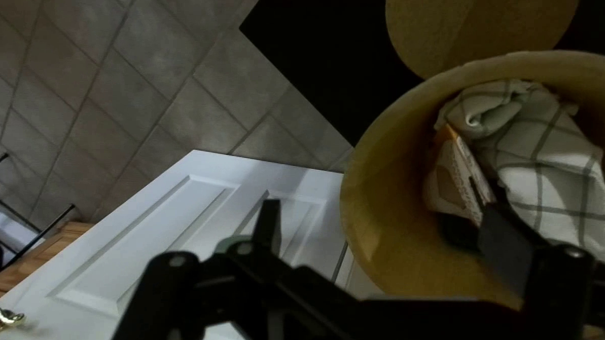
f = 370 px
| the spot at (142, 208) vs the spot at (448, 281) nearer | The spot at (448, 281) |
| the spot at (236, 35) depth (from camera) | 125 centimeters |
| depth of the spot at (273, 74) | 128 centimeters |
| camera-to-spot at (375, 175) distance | 39 centimeters |
